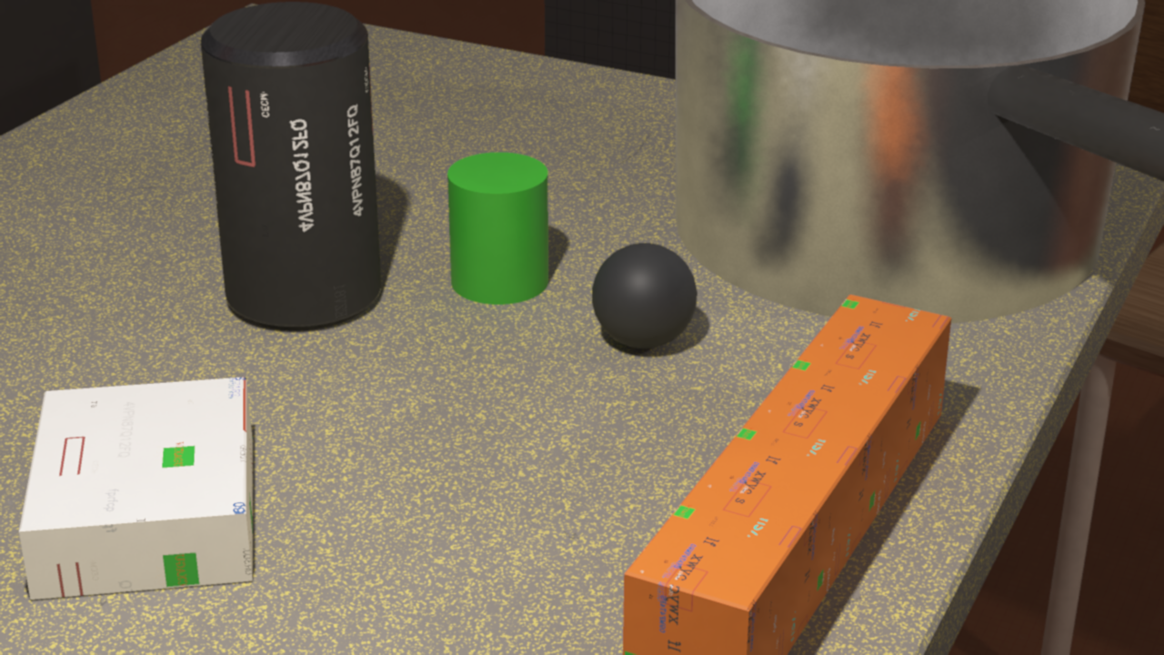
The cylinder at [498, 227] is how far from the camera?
I'd say 31.4 inches.
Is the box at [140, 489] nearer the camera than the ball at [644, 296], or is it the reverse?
The box sits closer.
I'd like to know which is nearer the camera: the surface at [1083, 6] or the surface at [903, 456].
It's the surface at [903, 456].
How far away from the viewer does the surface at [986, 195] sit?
It's about 30.5 inches away.
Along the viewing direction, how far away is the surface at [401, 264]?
Maybe 33.4 inches.
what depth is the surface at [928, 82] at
I'd say 29.4 inches.
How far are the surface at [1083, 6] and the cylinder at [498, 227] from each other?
About 11.6 inches apart.
